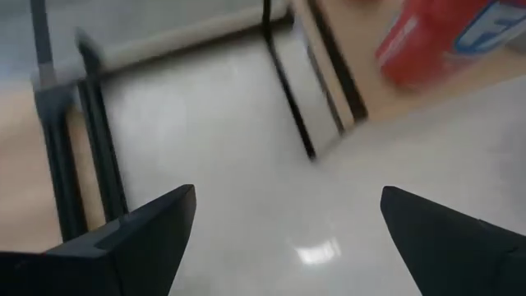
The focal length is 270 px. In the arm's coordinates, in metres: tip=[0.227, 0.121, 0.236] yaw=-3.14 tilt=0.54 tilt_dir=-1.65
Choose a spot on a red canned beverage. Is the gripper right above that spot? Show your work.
Red canned beverage: at (446, 32)
Where the gripper would land: (263, 201)
Error right in the image ≈ 0.102 m
Error up in the image ≈ 0.099 m
Image right, in the arm's axes = (cos(yaw), sin(yaw)) = (cos(-3.14), sin(-3.14)) = (-1.000, -0.002)
Image up, in the arm's axes = (-sin(yaw), cos(yaw)) = (0.002, -1.000)
Move = error right · image right + error up · image up = 0.102 · (-1.000, -0.002) + 0.099 · (0.002, -1.000) = (-0.102, -0.099) m
Target = tip + move = (0.227, 0.121) + (-0.102, -0.099) = (0.125, 0.022) m
Distance to move = √((-0.102)² + (-0.099)²) = 0.142 m
Lined up (within 0.02 m)? 0.142 ≥ 0.02, so no
